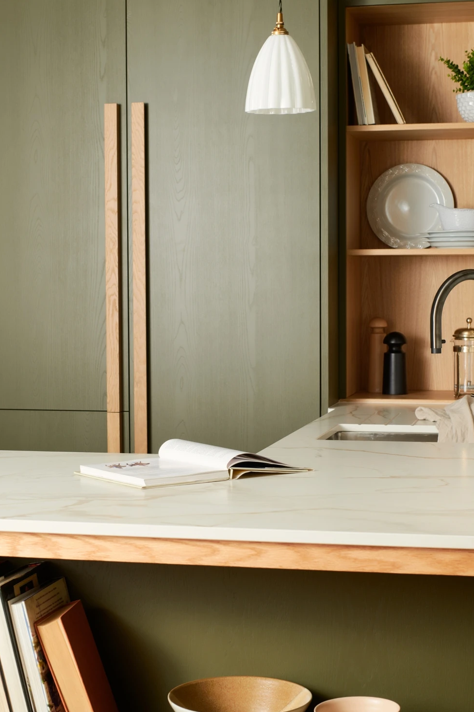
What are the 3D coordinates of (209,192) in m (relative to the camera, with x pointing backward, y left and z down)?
(-3.12, 0.09, -0.53)

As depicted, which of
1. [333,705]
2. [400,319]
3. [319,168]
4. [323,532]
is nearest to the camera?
[323,532]

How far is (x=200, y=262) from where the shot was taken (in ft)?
10.3

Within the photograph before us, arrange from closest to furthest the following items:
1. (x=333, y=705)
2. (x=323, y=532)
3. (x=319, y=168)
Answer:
(x=323, y=532), (x=333, y=705), (x=319, y=168)

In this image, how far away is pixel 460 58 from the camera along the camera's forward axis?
11.5ft

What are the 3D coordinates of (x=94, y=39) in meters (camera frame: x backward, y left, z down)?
(-3.16, 0.47, -1.04)

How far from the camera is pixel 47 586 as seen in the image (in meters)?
1.64

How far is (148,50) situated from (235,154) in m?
0.45

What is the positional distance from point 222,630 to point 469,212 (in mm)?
2034

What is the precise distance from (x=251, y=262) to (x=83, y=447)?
0.85 metres

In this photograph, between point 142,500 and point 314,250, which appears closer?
point 142,500

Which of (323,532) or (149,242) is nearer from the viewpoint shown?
(323,532)

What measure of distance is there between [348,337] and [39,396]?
1.08 m

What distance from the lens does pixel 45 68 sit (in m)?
3.21

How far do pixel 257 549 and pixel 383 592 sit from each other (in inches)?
14.5

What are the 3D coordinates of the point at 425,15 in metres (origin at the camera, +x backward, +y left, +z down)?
(-3.37, -0.66, -1.18)

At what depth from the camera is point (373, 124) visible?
325 cm

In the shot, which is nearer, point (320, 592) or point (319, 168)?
point (320, 592)

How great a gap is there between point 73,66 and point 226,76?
0.52 metres

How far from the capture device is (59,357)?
10.6 feet

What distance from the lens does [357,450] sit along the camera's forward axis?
2067 millimetres

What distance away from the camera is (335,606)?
63.1 inches

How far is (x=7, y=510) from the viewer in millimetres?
1423
